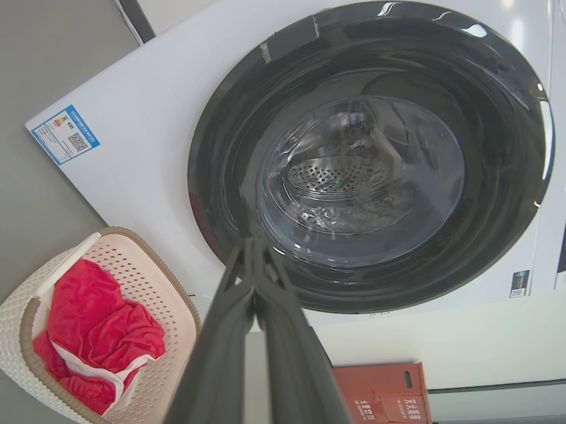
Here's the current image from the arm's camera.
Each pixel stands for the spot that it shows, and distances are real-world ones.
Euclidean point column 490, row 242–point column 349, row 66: 33.4cm
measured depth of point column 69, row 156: 49.5cm
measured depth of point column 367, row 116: 42.9cm
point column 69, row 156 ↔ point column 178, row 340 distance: 40.2cm
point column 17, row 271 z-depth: 41.7cm
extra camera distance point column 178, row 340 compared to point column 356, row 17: 19.2cm
